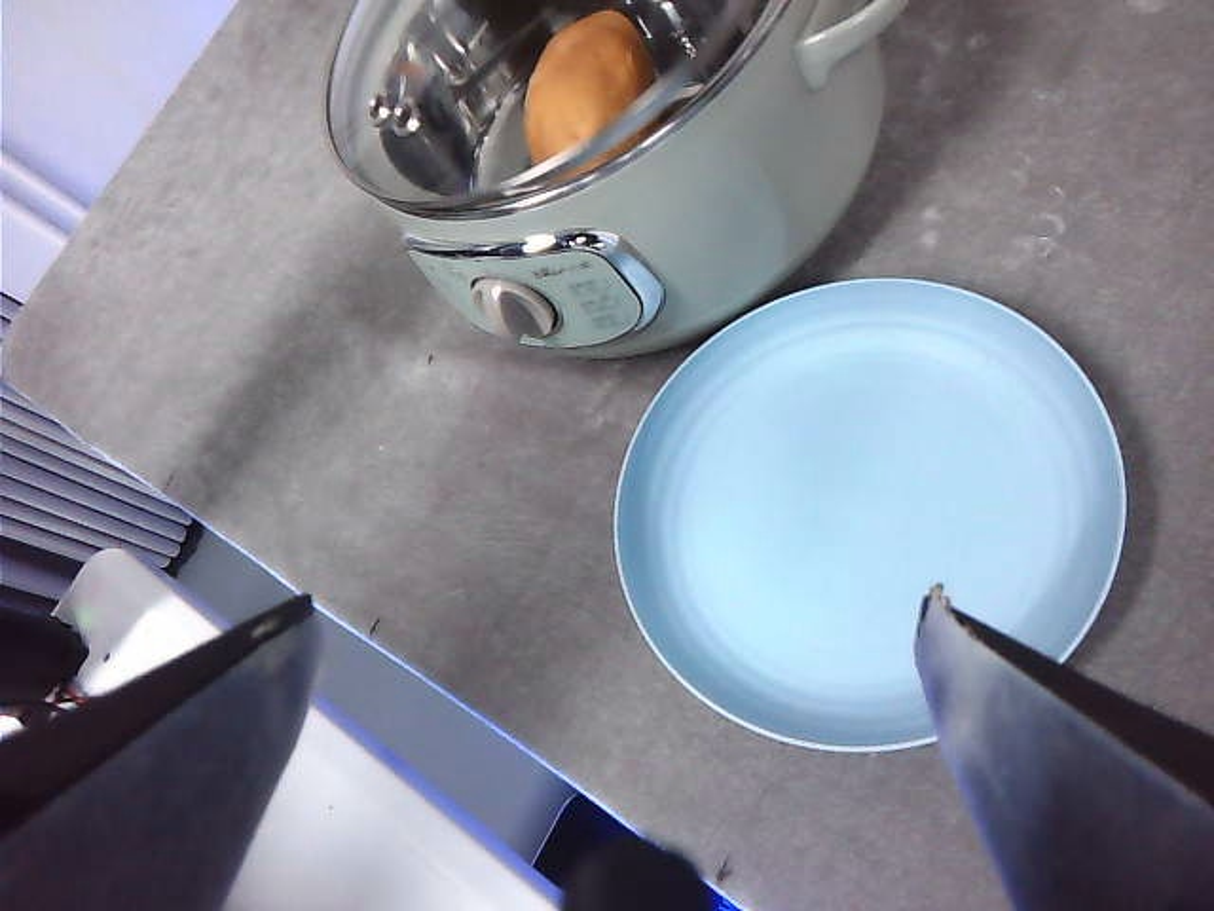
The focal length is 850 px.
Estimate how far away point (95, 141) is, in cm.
134.1
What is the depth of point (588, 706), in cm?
38.4
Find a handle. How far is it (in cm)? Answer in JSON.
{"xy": [820, 48], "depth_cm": 32.1}
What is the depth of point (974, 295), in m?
0.353
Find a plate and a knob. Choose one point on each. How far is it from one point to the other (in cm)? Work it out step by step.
Plate: at (875, 441), depth ≈ 36.9 cm
Knob: at (516, 312), depth ≈ 37.8 cm
Gap in the image plane ≈ 16.6 cm
Depth gap = 37.8 − 36.9 = 0.9 cm
Straight-line distance = √(gap in the image plane² + depth gap²) = √(16.6² + 0.9²) = 16.6 cm
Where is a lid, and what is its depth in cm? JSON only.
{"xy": [448, 124], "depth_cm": 46.5}
